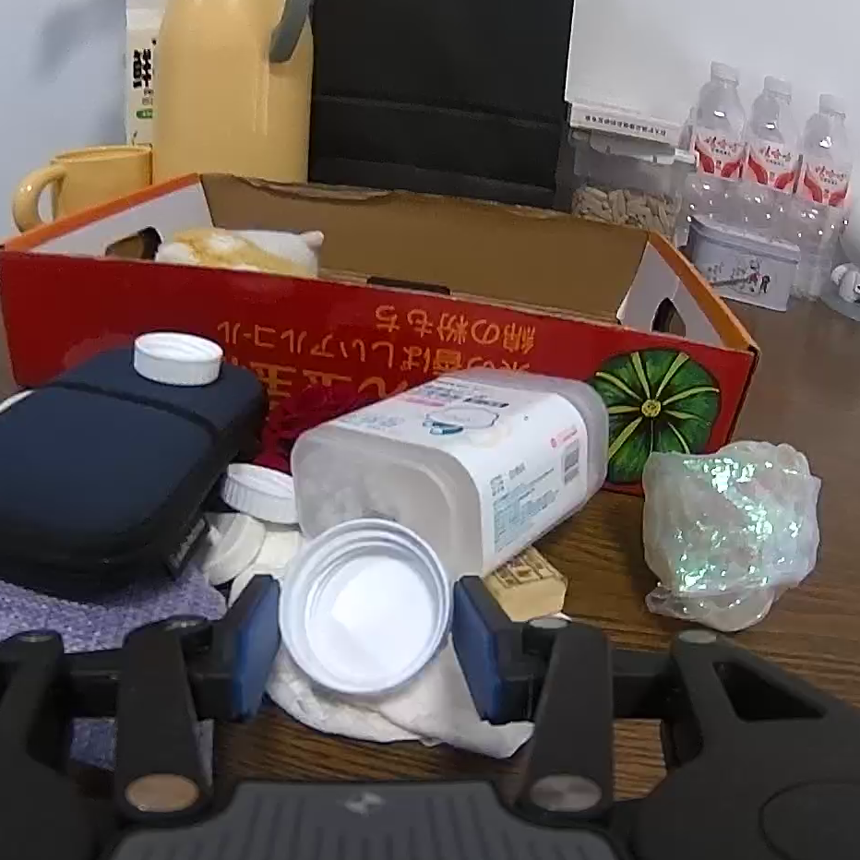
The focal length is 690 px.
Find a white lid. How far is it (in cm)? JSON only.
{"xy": [365, 618], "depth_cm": 14.6}
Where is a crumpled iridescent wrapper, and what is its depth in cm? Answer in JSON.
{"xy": [729, 526], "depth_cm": 17.9}
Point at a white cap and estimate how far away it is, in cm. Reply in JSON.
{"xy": [178, 357], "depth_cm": 21.6}
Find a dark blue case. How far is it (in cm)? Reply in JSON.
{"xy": [89, 475], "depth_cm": 15.8}
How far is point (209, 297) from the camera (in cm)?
26.0
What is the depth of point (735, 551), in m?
0.177
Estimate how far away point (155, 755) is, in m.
0.062
